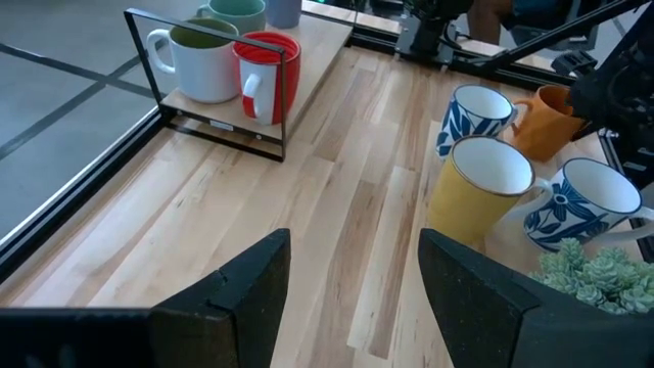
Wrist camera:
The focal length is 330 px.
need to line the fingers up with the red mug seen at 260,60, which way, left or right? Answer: left
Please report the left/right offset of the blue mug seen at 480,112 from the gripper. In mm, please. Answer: right 208 mm
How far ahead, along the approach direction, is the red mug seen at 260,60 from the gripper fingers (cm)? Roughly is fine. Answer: 33 cm
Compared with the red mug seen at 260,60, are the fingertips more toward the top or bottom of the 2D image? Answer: bottom
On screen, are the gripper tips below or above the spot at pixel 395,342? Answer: above
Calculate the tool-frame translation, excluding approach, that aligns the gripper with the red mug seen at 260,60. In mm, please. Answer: left 95 mm, up 62 mm
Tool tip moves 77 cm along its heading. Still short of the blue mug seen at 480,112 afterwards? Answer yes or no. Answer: no
